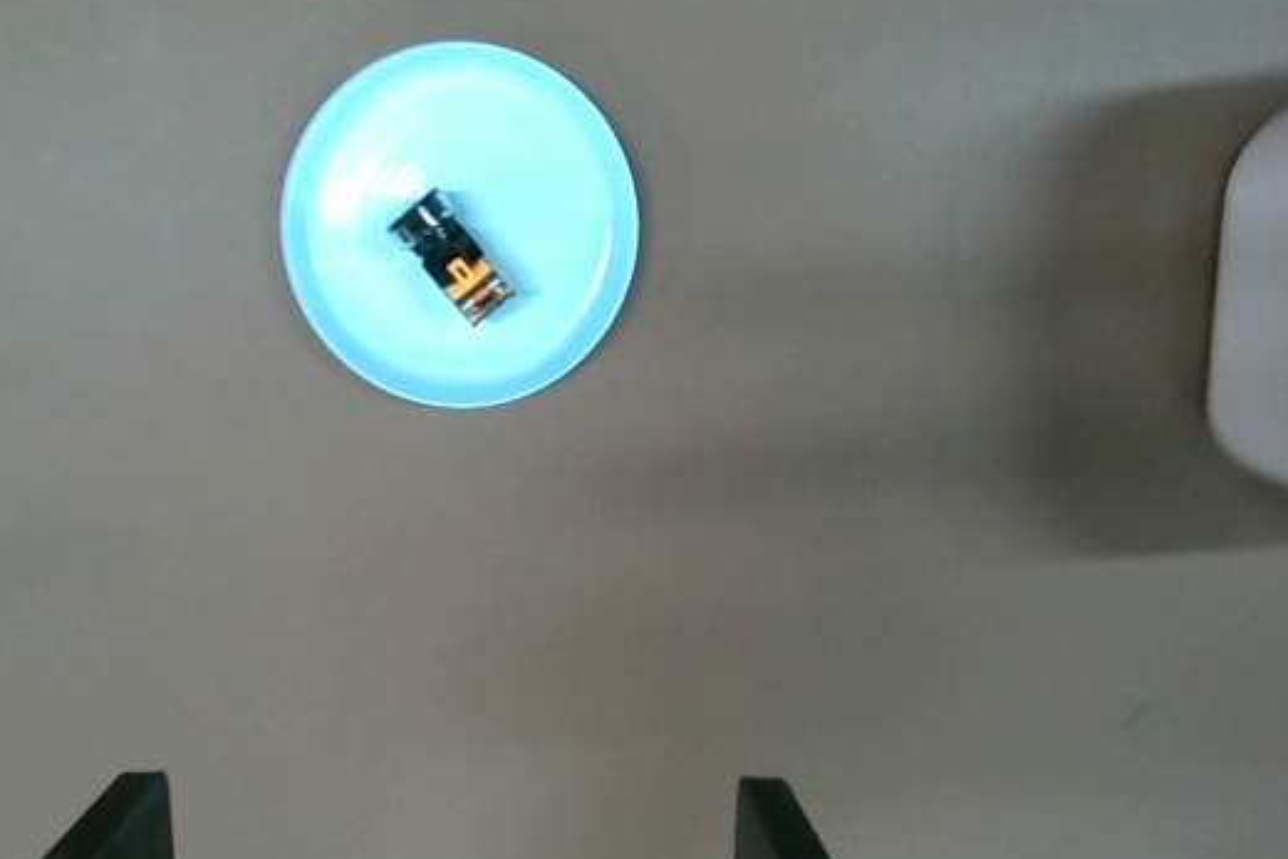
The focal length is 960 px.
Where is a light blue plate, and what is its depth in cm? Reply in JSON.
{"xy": [474, 122], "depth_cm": 49.4}
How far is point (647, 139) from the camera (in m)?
0.504
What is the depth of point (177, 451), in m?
0.548
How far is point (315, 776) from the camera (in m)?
0.597
